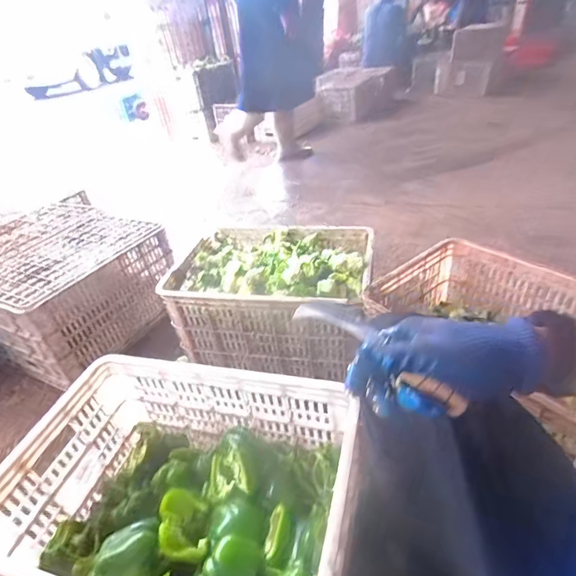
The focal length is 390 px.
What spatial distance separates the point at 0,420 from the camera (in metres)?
1.00

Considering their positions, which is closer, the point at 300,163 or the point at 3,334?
the point at 3,334

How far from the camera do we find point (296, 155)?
1912mm

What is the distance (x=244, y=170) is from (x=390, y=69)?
917 millimetres

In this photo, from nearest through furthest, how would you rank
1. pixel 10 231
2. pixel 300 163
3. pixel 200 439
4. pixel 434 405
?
pixel 434 405 < pixel 200 439 < pixel 10 231 < pixel 300 163

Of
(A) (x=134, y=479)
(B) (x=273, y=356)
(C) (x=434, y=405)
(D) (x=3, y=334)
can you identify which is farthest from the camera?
(D) (x=3, y=334)

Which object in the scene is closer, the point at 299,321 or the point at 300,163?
the point at 299,321

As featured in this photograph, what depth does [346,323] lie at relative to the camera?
2.753 feet

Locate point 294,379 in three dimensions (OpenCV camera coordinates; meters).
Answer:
(0.011, 0.149, 0.632)

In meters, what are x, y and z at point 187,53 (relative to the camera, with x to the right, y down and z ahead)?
(-0.596, -1.387, 2.352)

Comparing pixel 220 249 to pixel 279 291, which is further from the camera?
pixel 220 249

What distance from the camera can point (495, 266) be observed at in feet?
2.98

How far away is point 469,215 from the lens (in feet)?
4.95

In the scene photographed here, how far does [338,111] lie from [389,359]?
6.139 ft

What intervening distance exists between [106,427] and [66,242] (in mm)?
679

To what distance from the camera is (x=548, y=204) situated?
1547mm

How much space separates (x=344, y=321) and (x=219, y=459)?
0.37 metres

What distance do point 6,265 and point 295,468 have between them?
1013mm

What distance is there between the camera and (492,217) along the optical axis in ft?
4.94

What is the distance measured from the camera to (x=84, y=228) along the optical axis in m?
1.27

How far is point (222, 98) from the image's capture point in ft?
7.38

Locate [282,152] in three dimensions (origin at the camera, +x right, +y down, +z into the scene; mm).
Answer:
(-26, -664, 1938)

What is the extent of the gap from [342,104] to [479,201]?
855mm
